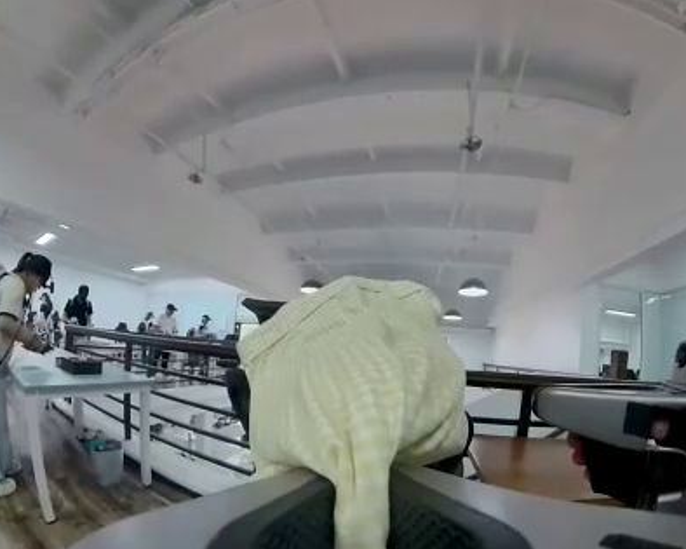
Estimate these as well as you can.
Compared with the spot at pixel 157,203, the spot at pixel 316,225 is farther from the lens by 1.54m.
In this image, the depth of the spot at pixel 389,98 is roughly 2.54m.
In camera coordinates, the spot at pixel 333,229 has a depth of 4.83m.
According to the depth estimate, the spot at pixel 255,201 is 4.52m from the camera.
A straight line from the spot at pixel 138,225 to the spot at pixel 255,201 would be 1.91m long.
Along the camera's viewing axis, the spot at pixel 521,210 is 3.60m out.
